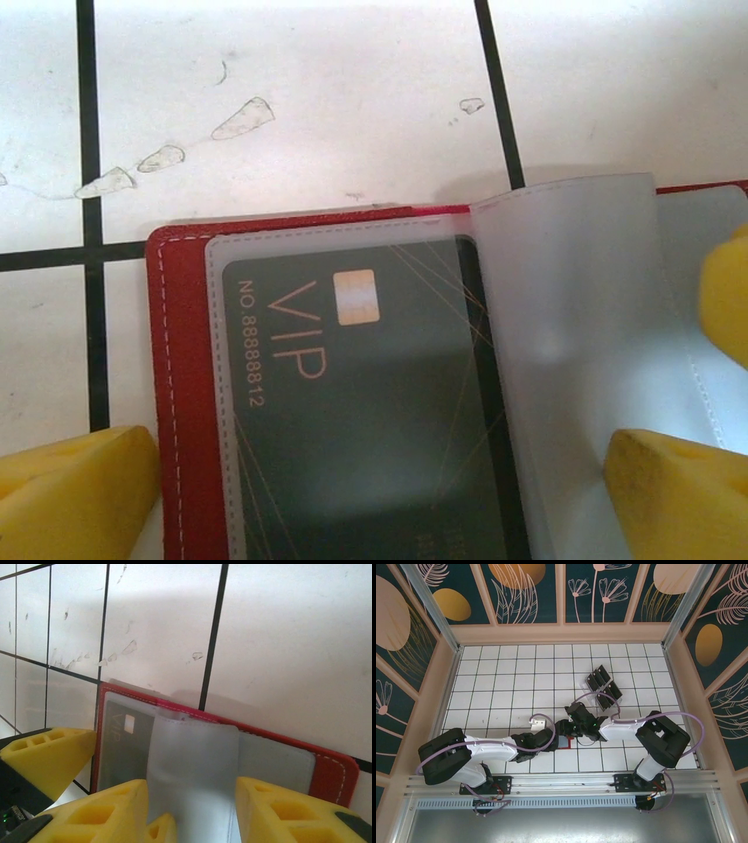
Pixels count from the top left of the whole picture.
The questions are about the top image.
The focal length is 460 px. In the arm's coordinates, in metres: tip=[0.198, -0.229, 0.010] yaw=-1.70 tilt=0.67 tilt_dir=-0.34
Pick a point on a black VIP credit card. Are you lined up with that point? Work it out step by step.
Black VIP credit card: pixel (362, 397)
Going straight down, the gripper lands at: (378, 450)
Error right in the picture ≈ -0.004 m
Error up in the picture ≈ 0.011 m
Picture right, in the arm's axes = (cos(yaw), sin(yaw)) = (cos(-1.70), sin(-1.70)) = (-0.129, -0.992)
Picture up, in the arm's axes = (-sin(yaw), cos(yaw)) = (0.992, -0.129)
Move = error right · picture right + error up · picture up = -0.004 · (-0.129, -0.992) + 0.011 · (0.992, -0.129) = (0.011, 0.003) m
Goal = tip + move = (0.198, -0.229) + (0.011, 0.003) = (0.209, -0.226) m
Length of the move = √(0.011² + 0.003²) = 0.011 m
Lined up (within 0.02 m)? 0.011 < 0.02, so yes
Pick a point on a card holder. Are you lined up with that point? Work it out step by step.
Card holder: pixel (187, 385)
Going straight down, the gripper lands at: (378, 450)
Error right in the picture ≈ -0.038 m
Error up in the picture ≈ 0.013 m
Picture right, in the arm's axes = (cos(yaw), sin(yaw)) = (cos(-1.70), sin(-1.70)) = (-0.129, -0.992)
Picture up, in the arm's axes = (-sin(yaw), cos(yaw)) = (0.992, -0.129)
Move = error right · picture right + error up · picture up = -0.038 · (-0.129, -0.992) + 0.013 · (0.992, -0.129) = (0.018, 0.036) m
Goal = tip + move = (0.198, -0.229) + (0.018, 0.036) = (0.216, -0.193) m
Length of the move = √(0.018² + 0.036²) = 0.040 m
Lined up (within 0.02 m)? 0.040 ≥ 0.02, so no
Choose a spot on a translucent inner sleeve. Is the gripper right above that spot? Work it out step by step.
Translucent inner sleeve: pixel (584, 315)
Going straight down, the gripper lands at: (378, 450)
Error right in the picture ≈ 0.043 m
Error up in the picture ≈ 0.028 m
Picture right, in the arm's axes = (cos(yaw), sin(yaw)) = (cos(-1.70), sin(-1.70)) = (-0.129, -0.992)
Picture up, in the arm's axes = (-sin(yaw), cos(yaw)) = (0.992, -0.129)
Move = error right · picture right + error up · picture up = 0.043 · (-0.129, -0.992) + 0.028 · (0.992, -0.129) = (0.022, -0.046) m
Goal = tip + move = (0.198, -0.229) + (0.022, -0.046) = (0.220, -0.275) m
Length of the move = √(0.022² + (-0.046)²) = 0.051 m
Lined up (within 0.02 m)? 0.051 ≥ 0.02, so no
